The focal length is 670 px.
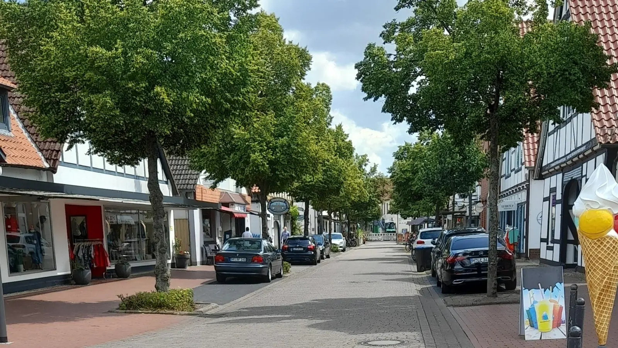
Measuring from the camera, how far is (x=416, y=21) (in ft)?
69.5

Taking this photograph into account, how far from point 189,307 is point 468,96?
7639 mm

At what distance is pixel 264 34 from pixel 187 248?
12.1 metres

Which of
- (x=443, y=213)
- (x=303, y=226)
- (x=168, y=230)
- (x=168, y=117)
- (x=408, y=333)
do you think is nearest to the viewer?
(x=408, y=333)

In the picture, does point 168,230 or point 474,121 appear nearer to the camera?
point 474,121

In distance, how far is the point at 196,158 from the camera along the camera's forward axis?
2522cm

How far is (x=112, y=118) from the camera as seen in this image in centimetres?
1334

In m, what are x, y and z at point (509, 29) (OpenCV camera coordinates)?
(4.25, -3.05, 14.14)

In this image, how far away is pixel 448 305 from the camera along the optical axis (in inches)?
579

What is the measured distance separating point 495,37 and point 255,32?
13.5 meters

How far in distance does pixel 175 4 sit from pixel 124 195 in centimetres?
945

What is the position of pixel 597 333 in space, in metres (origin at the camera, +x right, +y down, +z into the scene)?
(3.31, 1.83, 7.64)

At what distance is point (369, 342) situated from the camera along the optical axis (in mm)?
10000

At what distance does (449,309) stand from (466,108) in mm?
4351

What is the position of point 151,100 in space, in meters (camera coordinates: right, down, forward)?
(-3.20, -1.49, 13.52)

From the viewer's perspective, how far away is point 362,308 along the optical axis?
14500 mm

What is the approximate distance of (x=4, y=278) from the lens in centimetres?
1717

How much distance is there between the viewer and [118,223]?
25500 millimetres

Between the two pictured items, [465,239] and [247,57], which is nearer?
[247,57]

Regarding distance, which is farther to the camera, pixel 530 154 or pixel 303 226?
pixel 303 226

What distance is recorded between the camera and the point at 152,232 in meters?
29.0

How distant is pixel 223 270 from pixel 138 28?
10.3 meters

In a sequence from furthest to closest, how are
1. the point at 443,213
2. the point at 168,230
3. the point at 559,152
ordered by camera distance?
the point at 443,213 → the point at 168,230 → the point at 559,152
